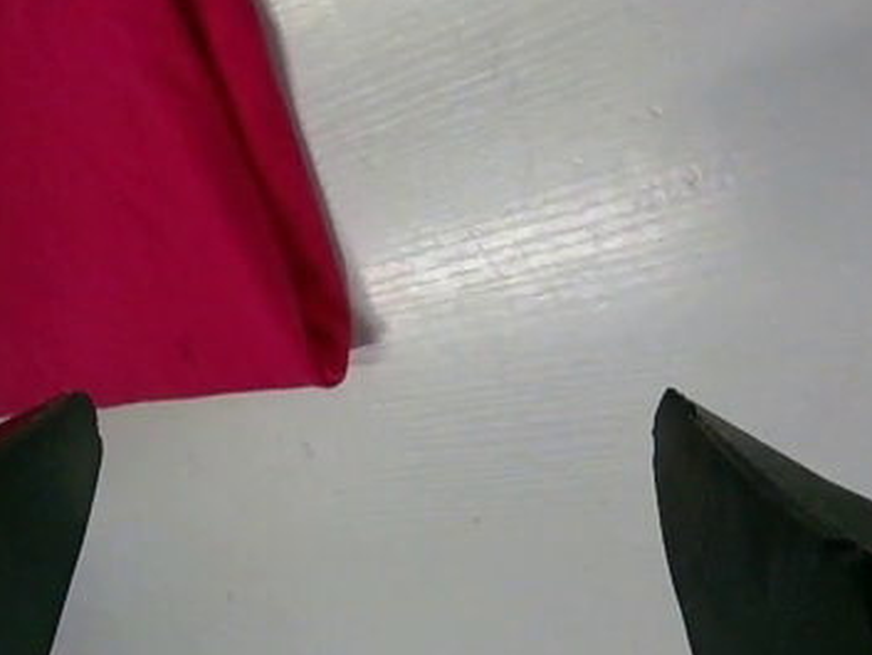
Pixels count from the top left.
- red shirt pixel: (18,132)
